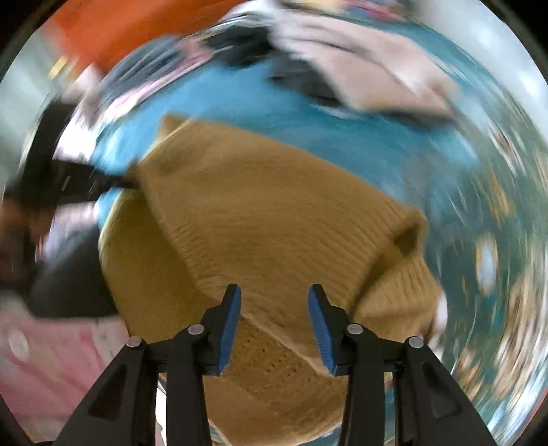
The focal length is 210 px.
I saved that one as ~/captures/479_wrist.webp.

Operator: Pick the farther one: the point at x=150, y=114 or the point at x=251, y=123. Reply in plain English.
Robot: Between the point at x=150, y=114 and the point at x=251, y=123, the greater distance from the camera belongs to the point at x=150, y=114.
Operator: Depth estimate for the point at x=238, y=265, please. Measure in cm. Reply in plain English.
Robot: The z-distance from the camera to the point at x=238, y=265 is 17.1 cm.
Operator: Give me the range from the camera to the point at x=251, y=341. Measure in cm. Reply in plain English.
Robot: In camera coordinates, the point at x=251, y=341 has a depth of 18.1 cm.
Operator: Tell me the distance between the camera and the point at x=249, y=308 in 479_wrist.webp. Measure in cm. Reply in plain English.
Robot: The depth of the point at x=249, y=308 in 479_wrist.webp is 15.9 cm.
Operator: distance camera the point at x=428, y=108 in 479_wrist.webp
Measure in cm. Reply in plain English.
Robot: The camera sees the point at x=428, y=108 in 479_wrist.webp at a depth of 21.6 cm.
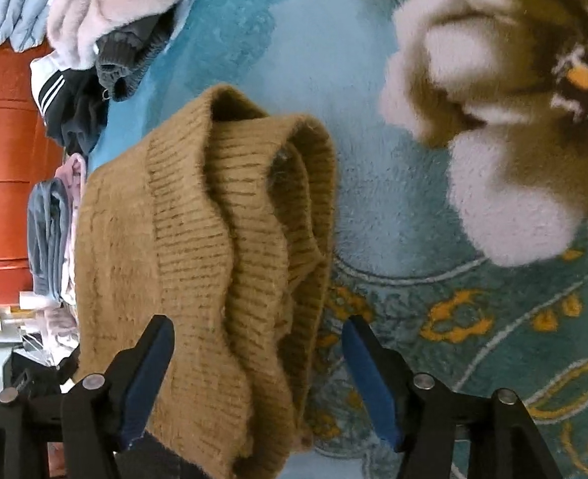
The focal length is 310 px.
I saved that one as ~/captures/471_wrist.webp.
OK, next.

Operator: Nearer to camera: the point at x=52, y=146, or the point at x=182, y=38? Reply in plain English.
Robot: The point at x=52, y=146 and the point at x=182, y=38 differ in depth, and the closer of them is the point at x=182, y=38.
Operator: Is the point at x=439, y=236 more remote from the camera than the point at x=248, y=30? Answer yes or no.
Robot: no
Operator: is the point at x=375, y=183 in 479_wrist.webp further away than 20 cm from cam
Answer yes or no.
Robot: yes
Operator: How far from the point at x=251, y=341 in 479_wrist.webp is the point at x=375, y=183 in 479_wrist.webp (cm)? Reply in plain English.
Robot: distance from the point at x=375, y=183 in 479_wrist.webp to the point at x=251, y=341 in 479_wrist.webp is roughly 24.0 cm
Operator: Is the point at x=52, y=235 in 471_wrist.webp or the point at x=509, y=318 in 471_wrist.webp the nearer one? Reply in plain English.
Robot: Depth-wise, of the point at x=52, y=235 in 471_wrist.webp and the point at x=509, y=318 in 471_wrist.webp, the nearer is the point at x=509, y=318 in 471_wrist.webp.
